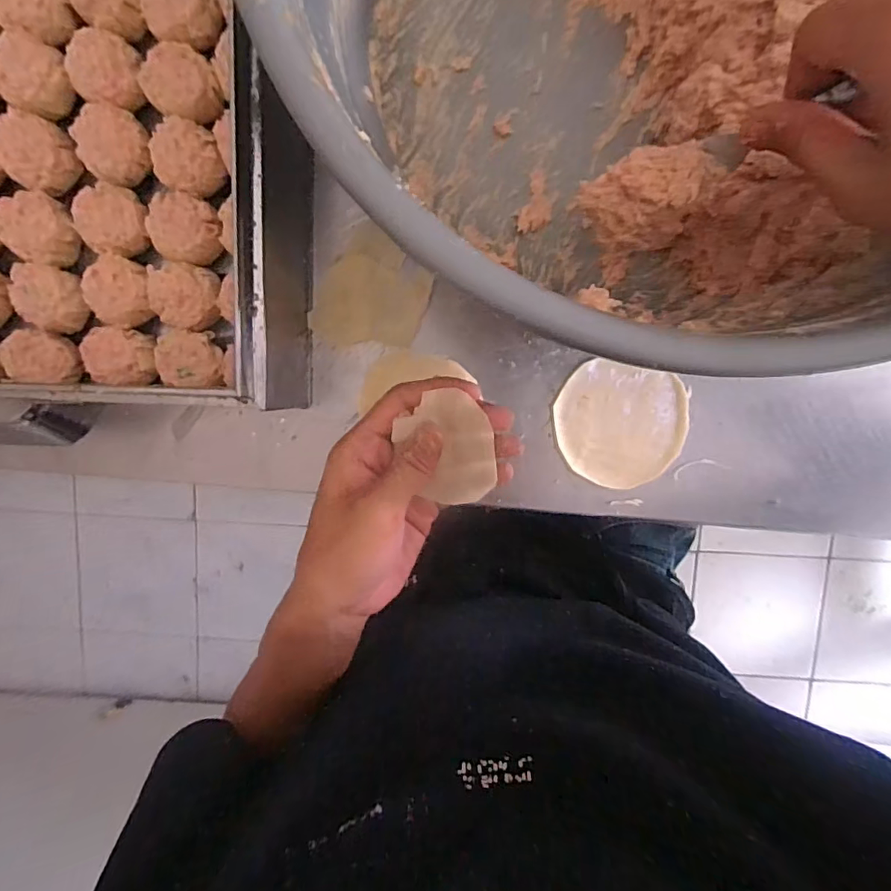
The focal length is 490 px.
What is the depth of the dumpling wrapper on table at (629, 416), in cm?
33.7
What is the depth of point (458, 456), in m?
0.271
